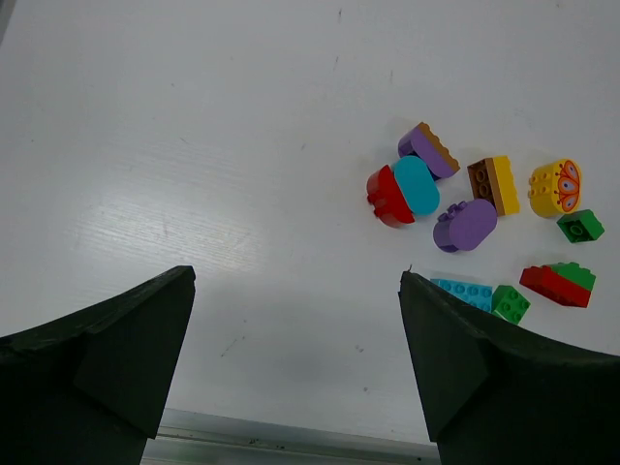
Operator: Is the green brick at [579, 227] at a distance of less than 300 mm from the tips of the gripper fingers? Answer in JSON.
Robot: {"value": false}
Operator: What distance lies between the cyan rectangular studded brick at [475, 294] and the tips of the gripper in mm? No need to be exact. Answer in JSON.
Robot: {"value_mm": 304}
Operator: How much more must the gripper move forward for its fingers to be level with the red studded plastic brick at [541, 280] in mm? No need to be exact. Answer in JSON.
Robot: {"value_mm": 138}
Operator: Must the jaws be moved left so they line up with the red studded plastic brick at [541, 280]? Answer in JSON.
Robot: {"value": false}
